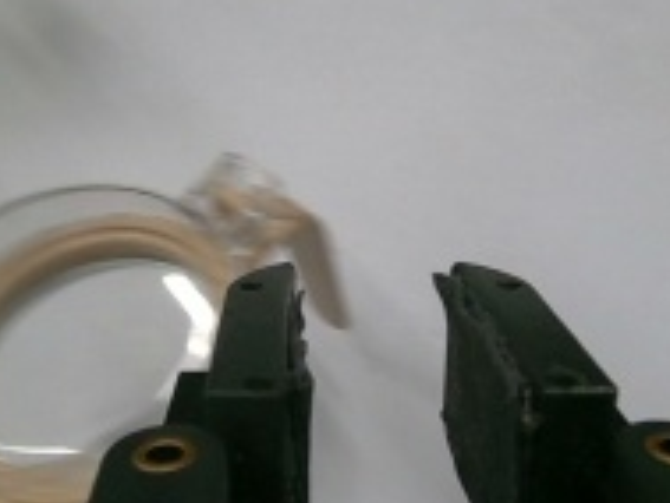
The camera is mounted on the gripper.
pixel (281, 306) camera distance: 9 cm.
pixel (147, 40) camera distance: 37 cm.
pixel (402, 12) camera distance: 37 cm.
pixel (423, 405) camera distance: 25 cm.
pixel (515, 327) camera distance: 8 cm.
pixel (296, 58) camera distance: 36 cm.
